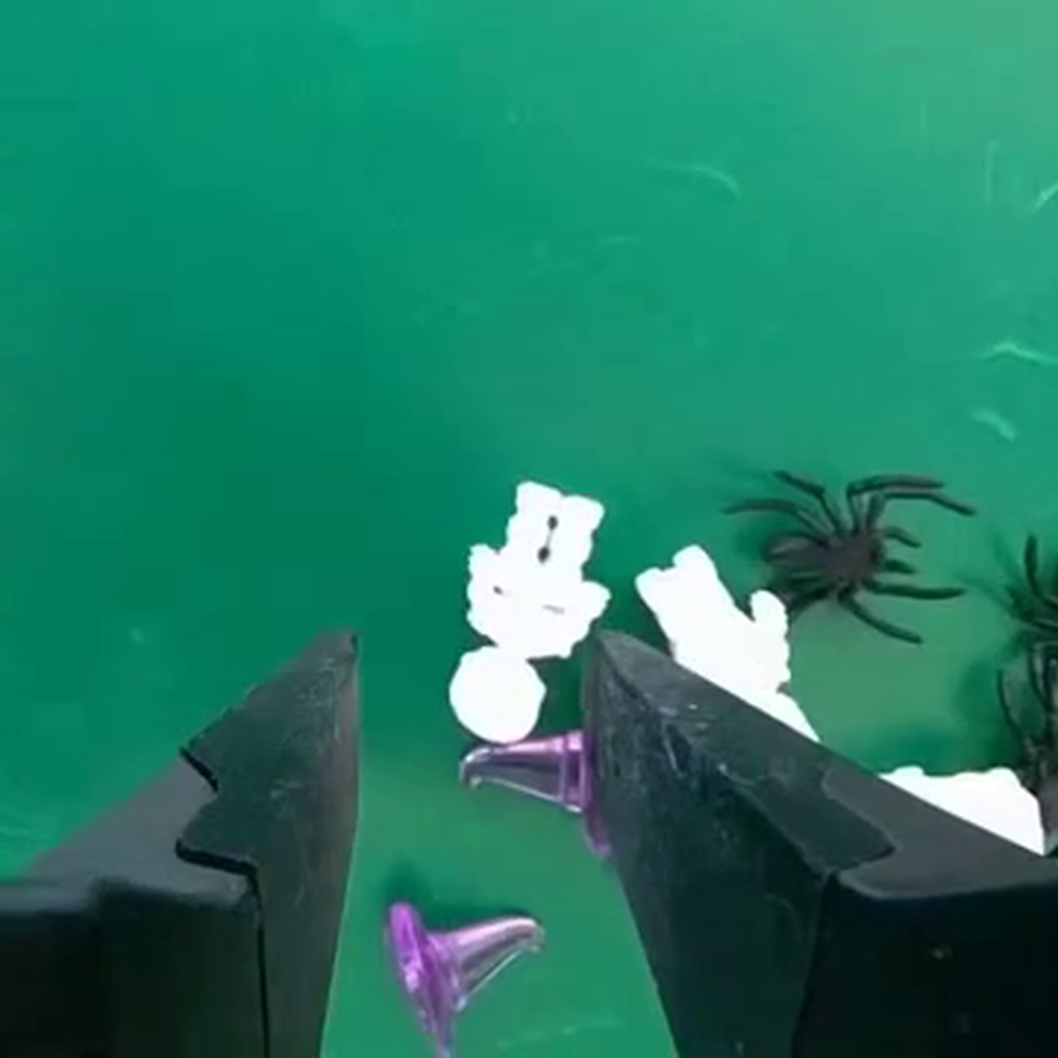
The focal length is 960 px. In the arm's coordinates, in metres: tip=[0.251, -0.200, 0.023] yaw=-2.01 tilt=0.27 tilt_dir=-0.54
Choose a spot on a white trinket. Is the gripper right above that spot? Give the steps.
White trinket: at (521, 601)
Spot straight below the gripper: (474, 639)
Gap right in the image ≈ 0.006 m
Gap up in the image ≈ 0.005 m
Image right, in the arm's axes = (cos(yaw), sin(yaw)) = (cos(-2.01), sin(-2.01)) = (-0.425, -0.905)
Image up, in the arm's axes = (-sin(yaw), cos(yaw)) = (0.905, -0.425)
Move = gap right × image right + gap up × image up = 0.006 × (-0.425, -0.905) + 0.005 × (0.905, -0.425) = (0.002, -0.008) m
Target = tip + move = (0.251, -0.200) + (0.002, -0.008) = (0.253, -0.208) m
Length of the move = √(0.002² + (-0.008)²) = 0.008 m
Lined up (within 0.02 m)? 0.008 < 0.02, so yes
